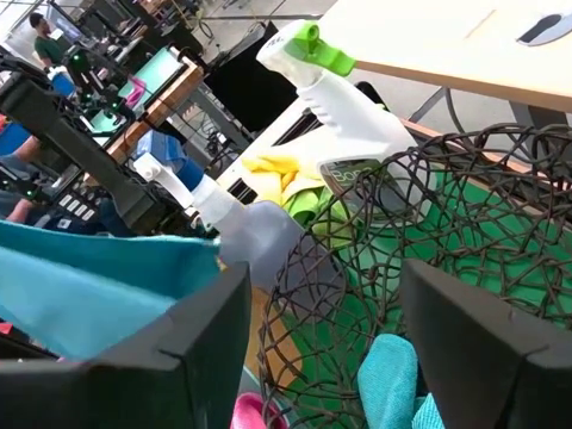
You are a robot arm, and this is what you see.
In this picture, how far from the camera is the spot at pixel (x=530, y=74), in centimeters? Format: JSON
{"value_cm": 46.2}
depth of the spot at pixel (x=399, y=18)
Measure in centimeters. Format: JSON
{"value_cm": 76.3}
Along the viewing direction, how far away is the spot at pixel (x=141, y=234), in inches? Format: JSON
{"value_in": 25.4}
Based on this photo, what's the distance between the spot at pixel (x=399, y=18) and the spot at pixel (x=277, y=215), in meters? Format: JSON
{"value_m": 0.570}
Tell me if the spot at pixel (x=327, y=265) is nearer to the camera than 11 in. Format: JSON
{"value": false}
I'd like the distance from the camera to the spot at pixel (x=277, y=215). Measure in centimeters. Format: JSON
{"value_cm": 41.8}
